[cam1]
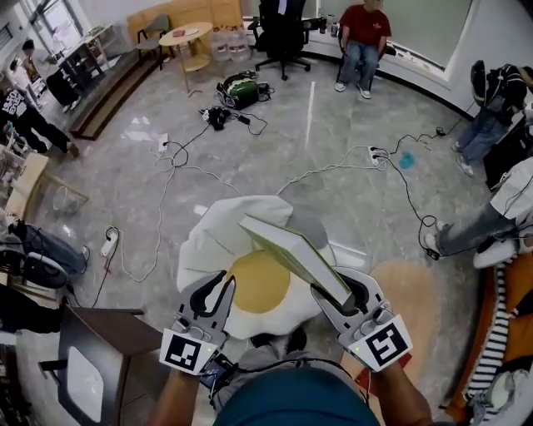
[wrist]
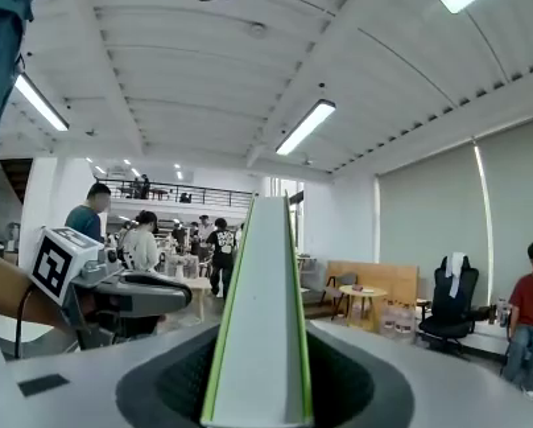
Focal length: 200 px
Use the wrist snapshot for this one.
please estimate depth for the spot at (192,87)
~6.4 ft
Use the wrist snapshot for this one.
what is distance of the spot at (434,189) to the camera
~7.5 ft
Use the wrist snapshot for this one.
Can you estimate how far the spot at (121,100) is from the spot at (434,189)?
~13.6 ft
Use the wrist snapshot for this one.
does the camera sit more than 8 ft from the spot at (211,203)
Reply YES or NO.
YES
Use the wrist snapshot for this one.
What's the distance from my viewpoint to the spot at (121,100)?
~6.2 ft
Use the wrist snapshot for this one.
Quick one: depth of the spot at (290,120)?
~8.4 ft
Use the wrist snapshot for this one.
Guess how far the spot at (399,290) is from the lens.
~7.6 ft
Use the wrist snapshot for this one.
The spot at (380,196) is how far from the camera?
~10.5 ft
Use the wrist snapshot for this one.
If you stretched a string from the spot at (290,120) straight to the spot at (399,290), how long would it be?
~9.1 ft
